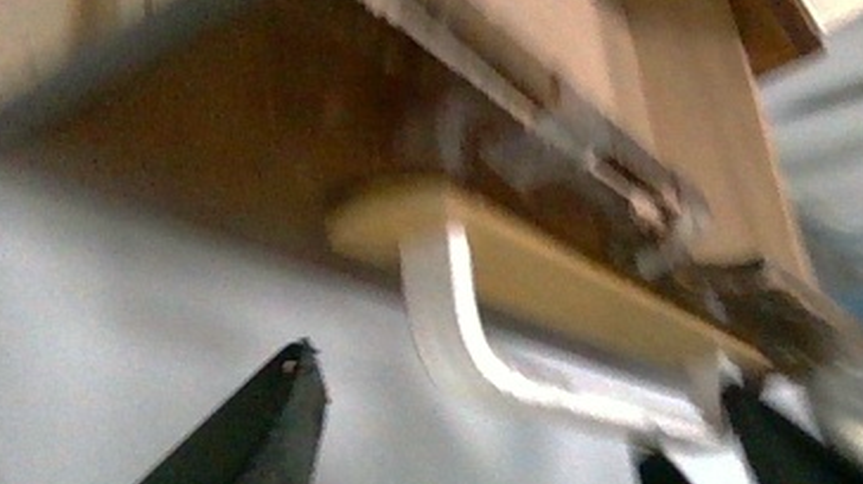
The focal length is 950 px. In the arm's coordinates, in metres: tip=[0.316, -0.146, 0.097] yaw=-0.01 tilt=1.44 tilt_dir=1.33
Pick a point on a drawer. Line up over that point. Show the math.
Drawer: pixel (233, 115)
Where the gripper would land: left of the image
Error right in the image ≈ -0.019 m (measured in the arm's xy plane; from this camera angle, the point appears right of the landing spot)
Error up in the image ≈ 0.043 m
Image right, in the arm's axes = (cos(yaw), sin(yaw)) = (cos(-0.01), sin(-0.01)) = (1.000, -0.010)
Image up, in the arm's axes = (-sin(yaw), cos(yaw)) = (0.010, 1.000)
Move = error right × image right + error up × image up = -0.019 × (1.000, -0.010) + 0.043 × (0.010, 1.000) = (-0.019, 0.043) m
Target = tip + move = (0.316, -0.146) + (-0.019, 0.043) = (0.297, -0.103) m
Length of the move = √((-0.019)² + 0.043²) = 0.047 m
Lined up already (within 0.02 m)? 0.047 ≥ 0.02, so no
